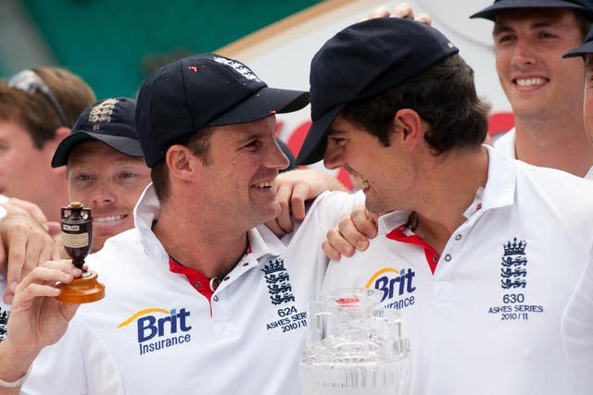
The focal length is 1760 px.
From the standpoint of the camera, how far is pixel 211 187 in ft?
19.2

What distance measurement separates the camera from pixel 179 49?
11.1 meters

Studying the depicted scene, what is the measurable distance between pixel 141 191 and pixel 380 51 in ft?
8.21

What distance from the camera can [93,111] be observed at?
7258 mm

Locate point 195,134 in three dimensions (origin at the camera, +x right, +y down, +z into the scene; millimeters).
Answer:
(-333, -207, 5766)

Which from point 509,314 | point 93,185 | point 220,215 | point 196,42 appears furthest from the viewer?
point 196,42

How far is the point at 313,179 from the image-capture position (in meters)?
6.28

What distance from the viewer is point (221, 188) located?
19.2ft

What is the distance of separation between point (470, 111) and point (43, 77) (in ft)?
14.0

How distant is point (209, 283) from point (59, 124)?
3.73 m

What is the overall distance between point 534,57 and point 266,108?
228 cm

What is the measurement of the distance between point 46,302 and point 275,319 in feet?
3.07

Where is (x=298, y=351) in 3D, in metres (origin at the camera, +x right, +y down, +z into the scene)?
(0.01, 0.49, 5.51)

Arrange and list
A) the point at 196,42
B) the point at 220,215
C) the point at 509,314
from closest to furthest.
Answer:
the point at 509,314
the point at 220,215
the point at 196,42

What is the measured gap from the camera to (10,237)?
18.9ft

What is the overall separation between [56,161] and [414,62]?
2.56 m

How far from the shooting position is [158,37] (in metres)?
11.2

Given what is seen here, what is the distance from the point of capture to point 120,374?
5281 mm

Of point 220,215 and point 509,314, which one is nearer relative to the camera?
point 509,314

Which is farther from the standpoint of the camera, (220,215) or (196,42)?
(196,42)

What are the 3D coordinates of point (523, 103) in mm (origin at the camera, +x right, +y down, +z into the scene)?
(986, -410, 7609)

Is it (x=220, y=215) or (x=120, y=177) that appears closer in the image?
(x=220, y=215)

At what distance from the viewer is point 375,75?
5102 mm
